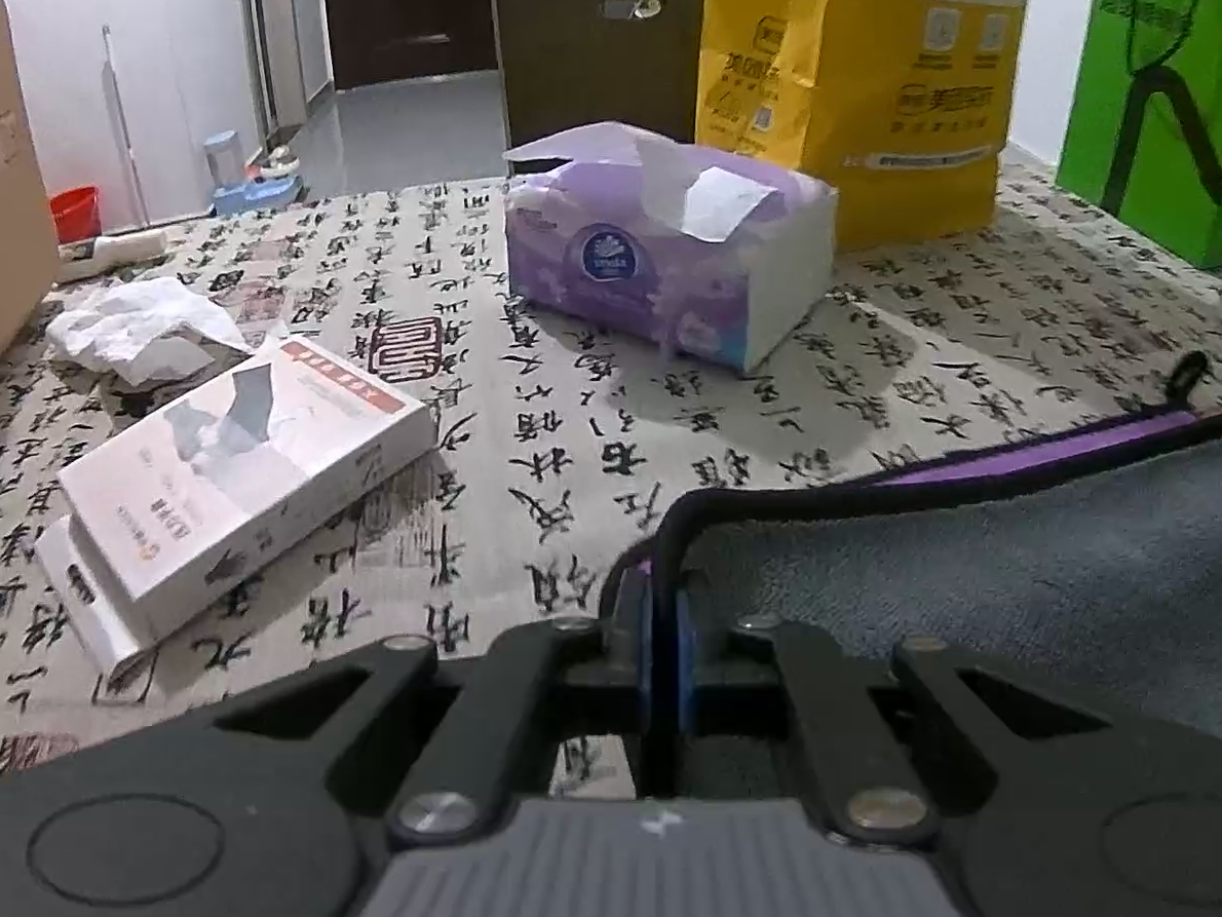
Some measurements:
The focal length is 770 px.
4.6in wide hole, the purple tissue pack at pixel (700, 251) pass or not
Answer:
Yes
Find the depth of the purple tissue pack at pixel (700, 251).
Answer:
30.1cm
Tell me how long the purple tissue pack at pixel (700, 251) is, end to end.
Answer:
16.1cm
